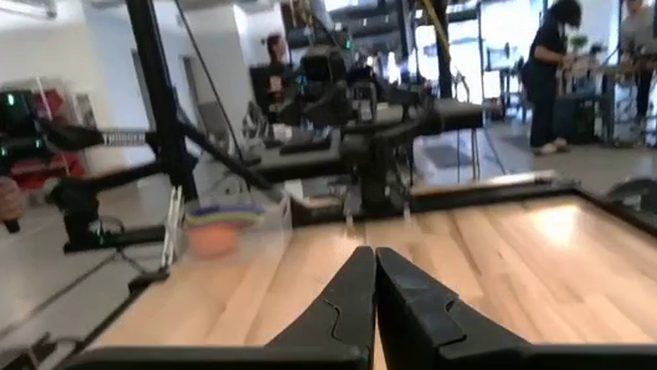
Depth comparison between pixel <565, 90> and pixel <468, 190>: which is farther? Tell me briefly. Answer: Pixel <565, 90> is further.
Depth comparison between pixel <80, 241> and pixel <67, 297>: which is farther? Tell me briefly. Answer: Pixel <67, 297> is further.
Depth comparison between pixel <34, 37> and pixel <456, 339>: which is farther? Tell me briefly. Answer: Pixel <34, 37> is further.
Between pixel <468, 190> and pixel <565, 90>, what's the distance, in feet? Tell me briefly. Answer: They're about 16.3 feet apart.
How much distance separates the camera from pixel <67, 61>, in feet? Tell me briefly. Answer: I'd say 16.9 feet.
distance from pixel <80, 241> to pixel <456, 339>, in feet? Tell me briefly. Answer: About 3.1 feet apart.
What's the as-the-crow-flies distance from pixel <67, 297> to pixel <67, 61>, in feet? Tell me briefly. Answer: Roughly 12.2 feet in a straight line.
